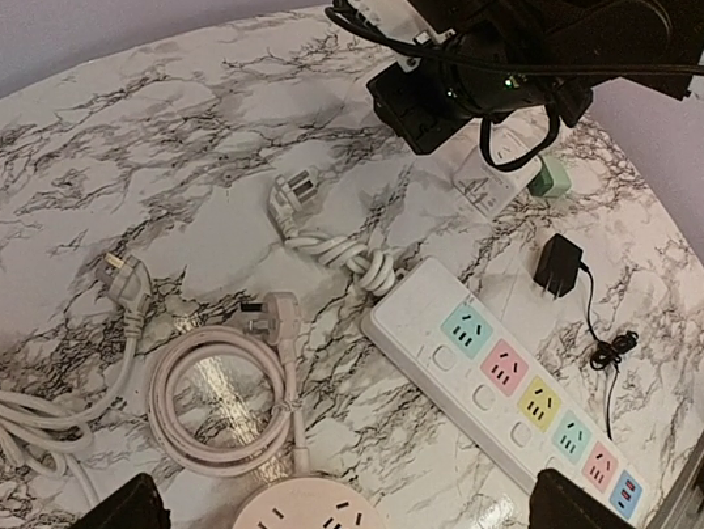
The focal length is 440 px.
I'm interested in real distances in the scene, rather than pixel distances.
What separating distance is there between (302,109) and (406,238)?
16.6 cm

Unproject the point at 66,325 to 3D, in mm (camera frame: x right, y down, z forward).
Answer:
(-207, 43, 272)

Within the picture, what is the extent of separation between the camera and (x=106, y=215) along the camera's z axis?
316 mm

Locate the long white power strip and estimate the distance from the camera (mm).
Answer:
(504, 376), 310 mm

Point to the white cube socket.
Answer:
(491, 176)

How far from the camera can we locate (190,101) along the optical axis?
15.25 inches

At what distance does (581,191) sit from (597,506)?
486 mm

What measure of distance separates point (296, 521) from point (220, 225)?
225 mm

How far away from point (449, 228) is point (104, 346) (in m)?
0.304

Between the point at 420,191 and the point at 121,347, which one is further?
the point at 420,191

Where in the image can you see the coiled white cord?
(223, 402)

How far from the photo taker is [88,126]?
34.8 centimetres

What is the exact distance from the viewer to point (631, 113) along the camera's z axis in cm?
53.9

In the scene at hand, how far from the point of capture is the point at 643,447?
34.9 cm

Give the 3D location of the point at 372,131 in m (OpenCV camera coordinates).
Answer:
(0.020, -0.132, 0.425)

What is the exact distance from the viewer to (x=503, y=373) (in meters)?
0.311

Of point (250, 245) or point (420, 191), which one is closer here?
point (250, 245)

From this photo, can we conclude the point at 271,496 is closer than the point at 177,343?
Yes

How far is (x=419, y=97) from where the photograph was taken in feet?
0.968

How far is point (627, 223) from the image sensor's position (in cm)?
48.1
